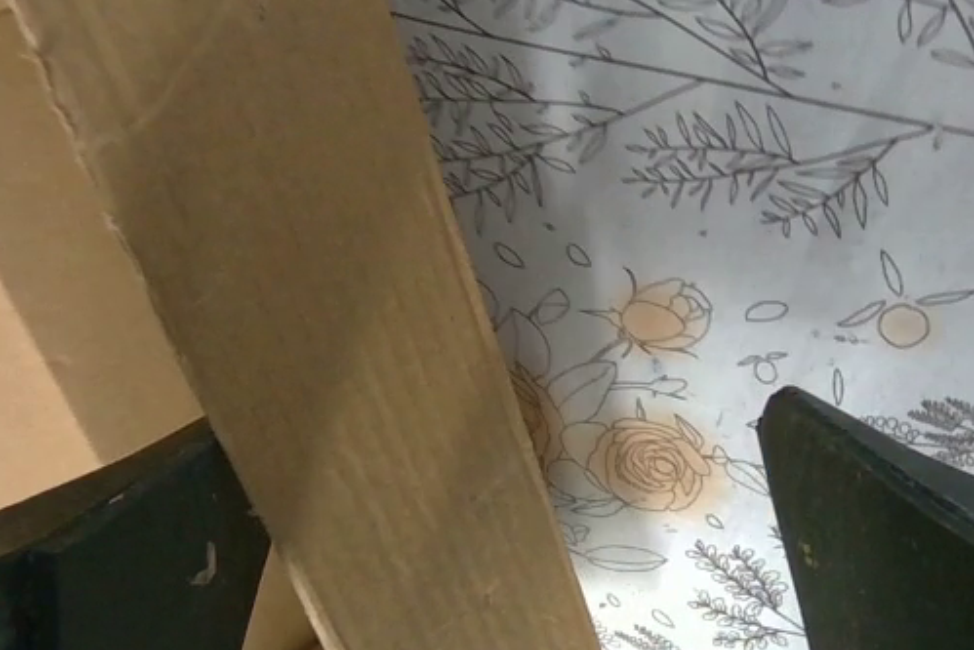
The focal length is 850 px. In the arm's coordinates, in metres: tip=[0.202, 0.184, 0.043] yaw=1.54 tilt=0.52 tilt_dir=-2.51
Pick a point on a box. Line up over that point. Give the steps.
Box: pixel (12, 272)
Going straight down, the gripper lands at: (524, 406)
Gap right in the picture ≈ -0.116 m
Gap up in the picture ≈ 0.009 m
Picture right, in the arm's axes = (cos(yaw), sin(yaw)) = (cos(1.54), sin(1.54)) = (0.031, 1.000)
Picture up, in the arm's axes = (-sin(yaw), cos(yaw)) = (-1.000, 0.031)
Move = gap right · picture right + gap up · picture up = -0.116 · (0.031, 1.000) + 0.009 · (-1.000, 0.031) = (-0.013, -0.116) m
New position = tip + move = (0.202, 0.184) + (-0.013, -0.116) = (0.189, 0.068) m
Distance to move = √((-0.013)² + (-0.116)²) = 0.117 m
Lined up already (within 0.02 m)? 0.117 ≥ 0.02, so no
